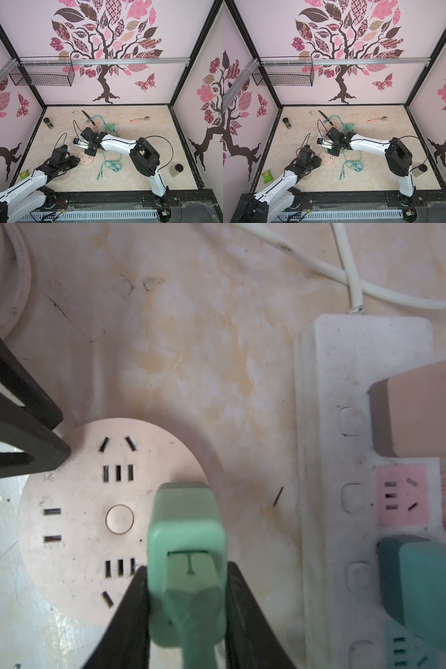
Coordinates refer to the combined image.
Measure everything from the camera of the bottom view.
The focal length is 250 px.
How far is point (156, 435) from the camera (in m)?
0.13
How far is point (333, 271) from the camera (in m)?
0.17
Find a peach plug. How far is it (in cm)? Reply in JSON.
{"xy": [435, 408], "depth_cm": 11.2}
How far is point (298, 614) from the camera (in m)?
0.17
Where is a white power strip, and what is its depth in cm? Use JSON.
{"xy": [326, 377], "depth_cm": 14.5}
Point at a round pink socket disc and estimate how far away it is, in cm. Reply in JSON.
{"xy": [72, 531], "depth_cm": 12.7}
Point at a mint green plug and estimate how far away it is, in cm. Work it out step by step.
Position in the image: (188, 531)
Opposite edges: (147, 575), (227, 575)
Size in the image = 227 − 147 = 80 px
Real size ≈ 2.6 cm
Distance = focal length × real size ÷ size in the image = 250 × 2.6 ÷ 80 = 8.1 cm
